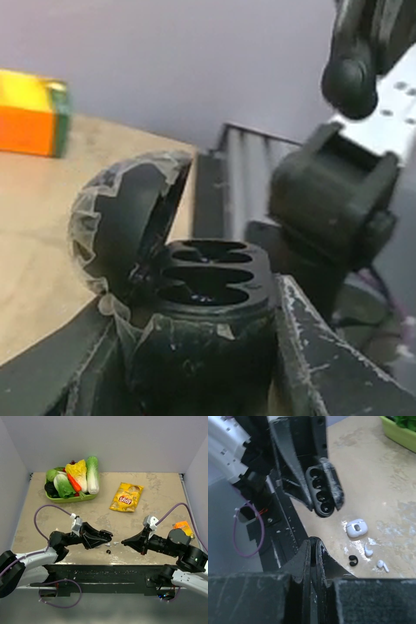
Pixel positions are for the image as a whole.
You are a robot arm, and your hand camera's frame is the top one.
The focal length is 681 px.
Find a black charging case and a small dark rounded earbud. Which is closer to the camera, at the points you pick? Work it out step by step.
Black charging case: at (194, 312), depth ~ 10.8 cm
Small dark rounded earbud: at (349, 80), depth ~ 18.5 cm
Comparison: 10.8 < 18.5
Closer: black charging case
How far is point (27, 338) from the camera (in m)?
0.44
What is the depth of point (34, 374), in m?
0.09
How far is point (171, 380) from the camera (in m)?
0.11
